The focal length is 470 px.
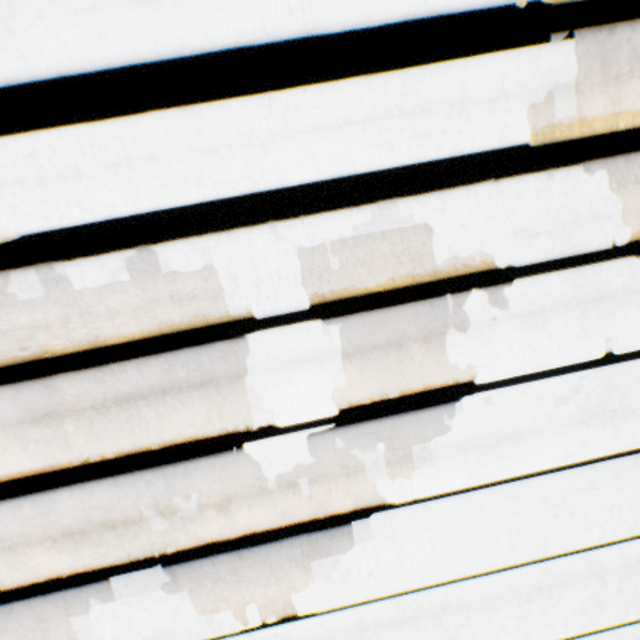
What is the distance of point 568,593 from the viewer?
111 centimetres

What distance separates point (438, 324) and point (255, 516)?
574mm

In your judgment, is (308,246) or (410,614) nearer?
(308,246)

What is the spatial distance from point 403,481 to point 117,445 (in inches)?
24.4

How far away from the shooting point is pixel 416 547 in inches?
41.1

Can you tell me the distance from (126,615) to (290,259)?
2.83 feet

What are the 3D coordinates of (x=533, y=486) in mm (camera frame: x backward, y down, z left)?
(-1069, 393, -496)

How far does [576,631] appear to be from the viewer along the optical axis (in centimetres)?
113

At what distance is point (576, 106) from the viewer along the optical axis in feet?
3.26

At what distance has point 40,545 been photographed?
3.04 feet

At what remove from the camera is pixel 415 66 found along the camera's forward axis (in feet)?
3.10

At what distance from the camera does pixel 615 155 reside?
102 cm

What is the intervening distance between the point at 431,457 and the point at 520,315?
0.36 metres

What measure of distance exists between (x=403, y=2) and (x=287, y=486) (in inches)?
38.1

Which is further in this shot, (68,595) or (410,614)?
(410,614)

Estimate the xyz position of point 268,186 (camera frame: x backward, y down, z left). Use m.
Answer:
(-0.93, -0.25, 0.10)

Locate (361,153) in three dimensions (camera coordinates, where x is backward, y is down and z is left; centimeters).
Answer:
(-95, -31, -8)

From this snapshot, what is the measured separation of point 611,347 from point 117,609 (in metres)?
1.24

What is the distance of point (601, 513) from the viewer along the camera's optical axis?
3.61 ft

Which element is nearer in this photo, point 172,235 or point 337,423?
point 172,235

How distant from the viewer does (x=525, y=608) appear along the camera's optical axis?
3.61 feet
